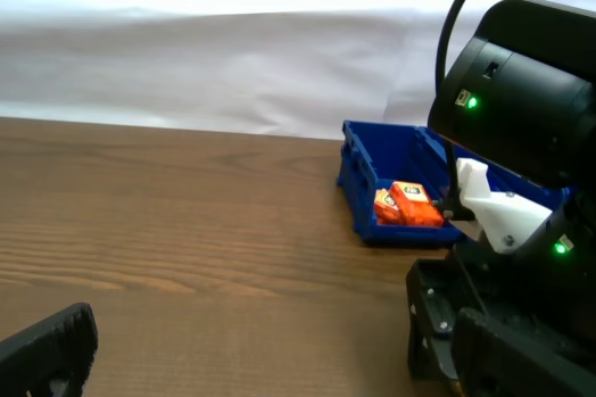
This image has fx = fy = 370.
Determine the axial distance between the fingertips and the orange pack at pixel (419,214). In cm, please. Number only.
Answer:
26.6
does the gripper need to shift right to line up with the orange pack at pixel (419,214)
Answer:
Yes
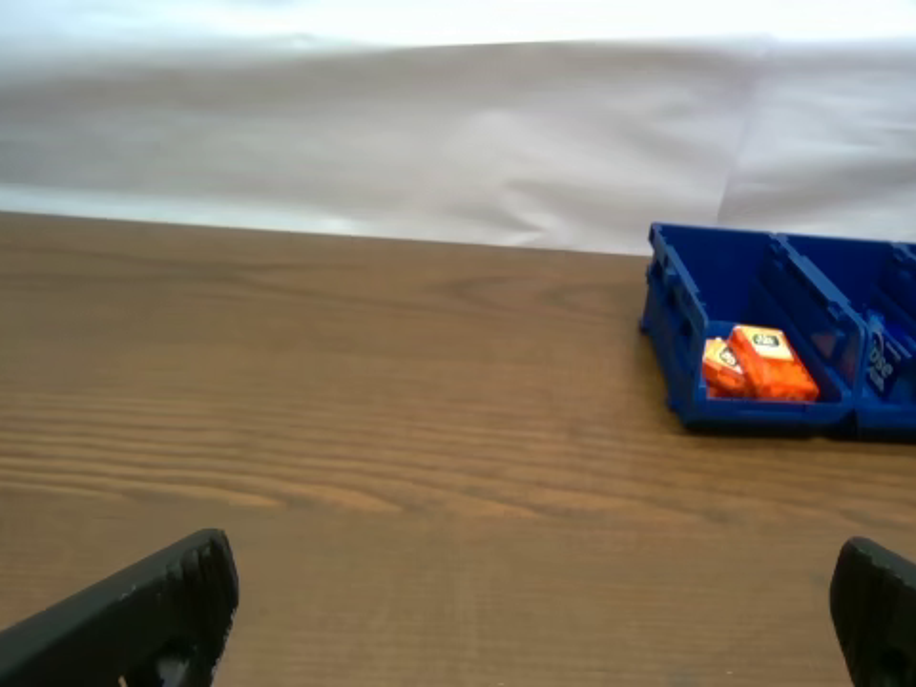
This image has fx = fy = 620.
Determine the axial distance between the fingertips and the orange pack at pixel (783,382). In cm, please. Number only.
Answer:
26.6
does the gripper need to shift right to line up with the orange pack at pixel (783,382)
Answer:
Yes
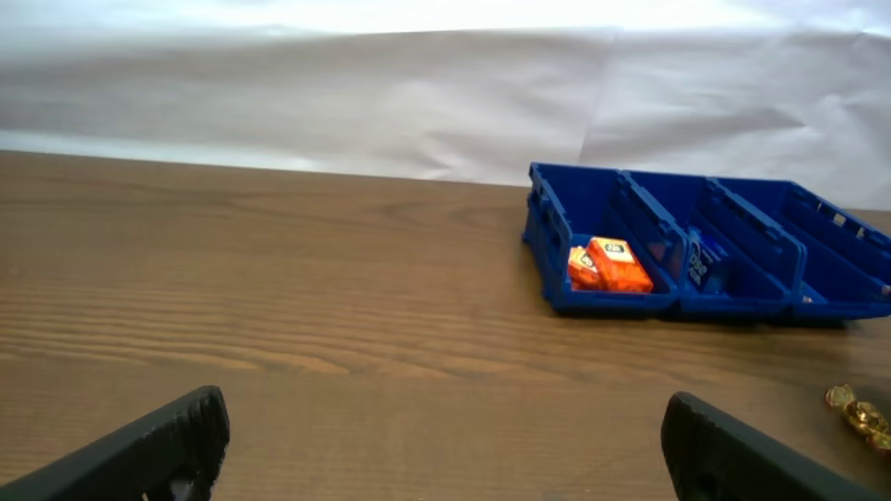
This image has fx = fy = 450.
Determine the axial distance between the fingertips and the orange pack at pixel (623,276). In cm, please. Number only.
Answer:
26.8
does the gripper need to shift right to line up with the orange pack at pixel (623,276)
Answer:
Yes
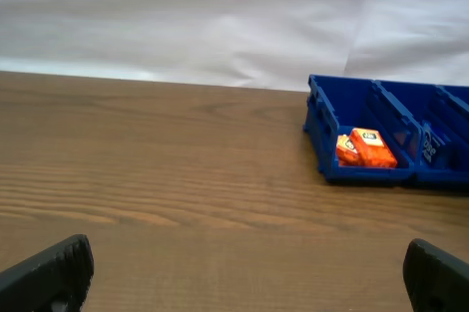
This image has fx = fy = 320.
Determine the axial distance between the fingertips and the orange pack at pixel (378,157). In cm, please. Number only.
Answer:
26.6
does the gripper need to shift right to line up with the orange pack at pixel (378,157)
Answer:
Yes
